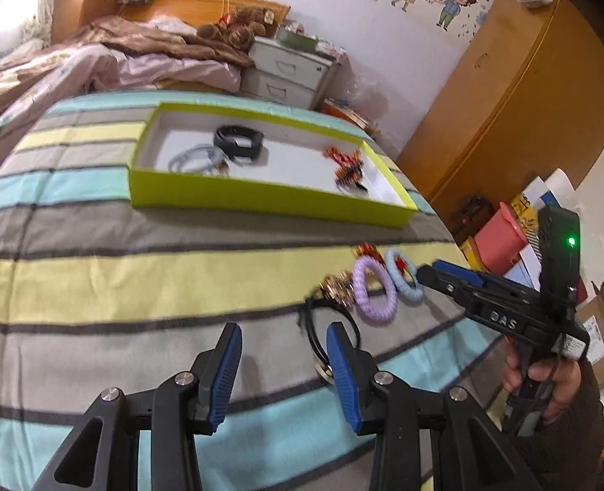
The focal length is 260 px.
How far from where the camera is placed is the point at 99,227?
138mm

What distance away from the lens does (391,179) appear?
303mm

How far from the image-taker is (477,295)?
0.15m

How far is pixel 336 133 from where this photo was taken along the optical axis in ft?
1.09

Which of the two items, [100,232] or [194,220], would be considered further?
[194,220]

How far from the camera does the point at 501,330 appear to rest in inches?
5.14

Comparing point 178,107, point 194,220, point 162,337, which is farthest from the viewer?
point 178,107

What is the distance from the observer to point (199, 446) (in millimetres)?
87

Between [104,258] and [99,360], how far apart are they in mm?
66

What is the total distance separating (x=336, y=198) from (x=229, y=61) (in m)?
1.12

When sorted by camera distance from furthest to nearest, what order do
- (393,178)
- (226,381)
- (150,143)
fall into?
1. (393,178)
2. (150,143)
3. (226,381)

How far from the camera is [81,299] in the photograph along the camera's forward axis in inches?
4.12

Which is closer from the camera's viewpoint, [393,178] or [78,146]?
[78,146]

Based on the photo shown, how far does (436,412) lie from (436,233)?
30.5 cm

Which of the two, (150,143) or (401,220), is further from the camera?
(401,220)

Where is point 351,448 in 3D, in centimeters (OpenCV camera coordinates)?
(3.1, 11.6, 11.2)

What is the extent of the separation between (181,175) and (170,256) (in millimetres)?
55

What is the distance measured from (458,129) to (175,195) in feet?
3.65

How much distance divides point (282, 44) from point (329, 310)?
4.164ft

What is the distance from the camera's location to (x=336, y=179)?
0.28 m

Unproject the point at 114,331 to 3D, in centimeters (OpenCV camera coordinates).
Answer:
(-10.0, 4.5, 10.5)

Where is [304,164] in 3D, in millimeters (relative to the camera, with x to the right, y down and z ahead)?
(4, -95, 292)

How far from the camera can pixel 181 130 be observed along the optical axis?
252 millimetres
